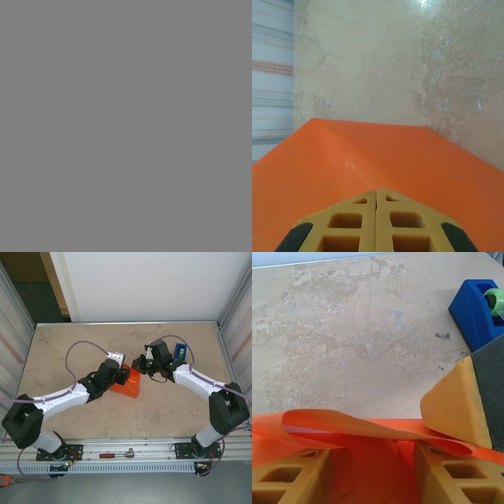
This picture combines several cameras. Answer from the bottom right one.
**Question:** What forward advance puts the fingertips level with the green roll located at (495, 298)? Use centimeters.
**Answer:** 27.9 centimeters

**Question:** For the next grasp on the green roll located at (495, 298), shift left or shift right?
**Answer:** right

